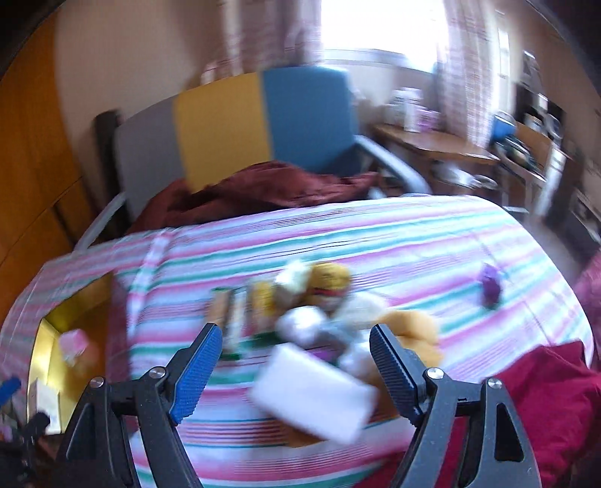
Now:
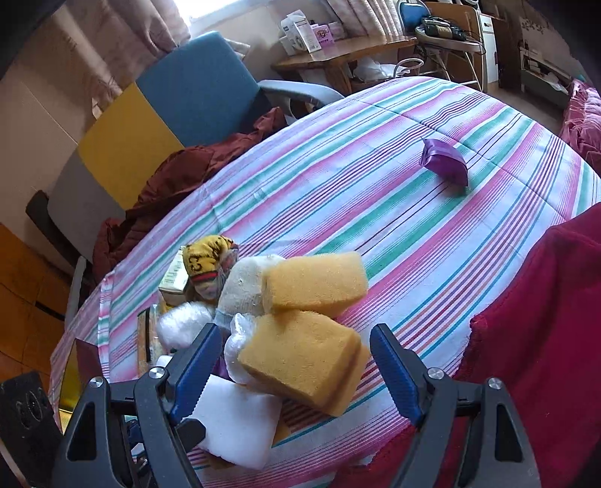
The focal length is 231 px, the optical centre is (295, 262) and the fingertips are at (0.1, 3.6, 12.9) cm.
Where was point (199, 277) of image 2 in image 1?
[324, 291]
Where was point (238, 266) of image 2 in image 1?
[360, 297]
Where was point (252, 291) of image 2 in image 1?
[369, 319]
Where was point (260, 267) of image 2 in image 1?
[378, 305]
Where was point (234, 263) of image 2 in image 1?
[351, 292]
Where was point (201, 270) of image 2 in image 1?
[329, 288]
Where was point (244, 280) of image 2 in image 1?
[365, 309]
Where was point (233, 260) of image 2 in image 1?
[351, 290]
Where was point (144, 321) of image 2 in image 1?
[224, 297]
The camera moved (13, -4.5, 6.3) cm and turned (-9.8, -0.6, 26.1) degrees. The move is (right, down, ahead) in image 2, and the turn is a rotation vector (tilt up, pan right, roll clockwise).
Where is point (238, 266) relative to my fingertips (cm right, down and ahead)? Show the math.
In image 1: (360, 297)
Lens distortion: small
With the camera's turn undone = (360, 297) rotated by (9.8, 0.6, -26.1) degrees = (362, 226)
Shift in x = 362 - 238 = 124 px
Pixels from centre = 362 - 295 = 67 px
Depth = (focal length * move right - pixels from centre * move ahead) / shift = (231 * 13 - 67 * 6.3) / 124 = (3003 - 422.1) / 124 = 2580.9 / 124 = 20.8 cm
Right of the camera = (x - centre x) * depth / focal length = (238 - 295) * 20.8 / 231 = -5.1 cm
Down from the camera = (y - centre y) * depth / focal length = (266 - 262) * 20.8 / 231 = 0.4 cm
Offset = (right, down, depth) - fingertips = (-5.1, 0.4, 20.8) - (0.1, 3.6, 12.9) = (-5.2, -3.2, 7.9) cm
Between the fingers? no
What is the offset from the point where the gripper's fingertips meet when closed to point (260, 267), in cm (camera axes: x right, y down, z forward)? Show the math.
In image 1: (378, 305)
Lens distortion: small
With the camera's turn undone = (378, 305) rotated by (9.8, 0.6, -26.1) degrees = (382, 225)
Shift in x = 382 - 260 = 122 px
Pixels from centre = 382 - 295 = 87 px
Depth = (focal length * move right - pixels from centre * move ahead) / shift = (231 * 13 - 87 * 6.3) / 122 = (3003 - 548.1) / 122 = 2454.9 / 122 = 20.1 cm
Right of the camera = (x - centre x) * depth / focal length = (260 - 295) * 20.1 / 231 = -3.0 cm
Down from the camera = (y - centre y) * depth / focal length = (267 - 262) * 20.1 / 231 = 0.4 cm
Offset = (right, down, depth) - fingertips = (-3.0, 0.4, 20.1) - (0.1, 3.6, 12.9) = (-3.1, -3.2, 7.2) cm
Between the fingers? no
